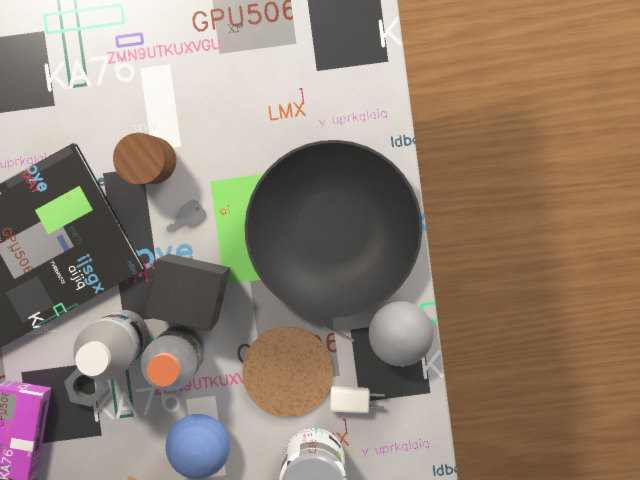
[request] Which is nearest the camera out of pixel (441, 283) and the box @ (187, 291)?
[reply] The box @ (187, 291)
[request] Is the bottle @ (173, 358) at less than 250 centimeters from the camera?
[reply] Yes
[request] How far does the camera sit from the ball @ (401, 333)?
[reply] Around 110.1 centimeters
[request] Work out how far the nut @ (80, 395) is from the camera's viewpoint.
[reply] Around 115.8 centimeters
[request] Estimate the real-world distance between the nut @ (80, 395) and the ball @ (401, 333).
[reply] Around 34.6 centimeters
[request] Which of these is closer to the viewer: pixel (309, 209) or pixel (460, 245)?
[reply] Pixel (309, 209)
[request] Distance, the bottle @ (173, 358) to pixel (281, 228)?
[reply] Around 19.3 centimeters
[request] Determine whether pixel (122, 163) is positioned at a distance of less than 200 centimeters from the camera.
[reply] Yes
